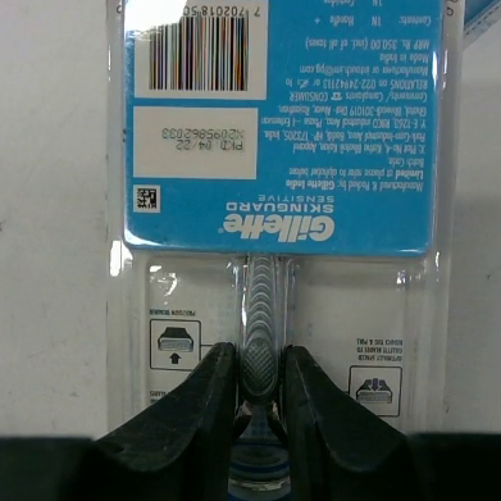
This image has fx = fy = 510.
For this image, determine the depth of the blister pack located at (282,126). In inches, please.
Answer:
5.0in
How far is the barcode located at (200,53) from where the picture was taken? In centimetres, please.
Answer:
12.6cm
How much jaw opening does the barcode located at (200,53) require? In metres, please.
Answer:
0.025m
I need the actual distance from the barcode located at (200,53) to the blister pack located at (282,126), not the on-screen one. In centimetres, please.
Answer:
2.7cm
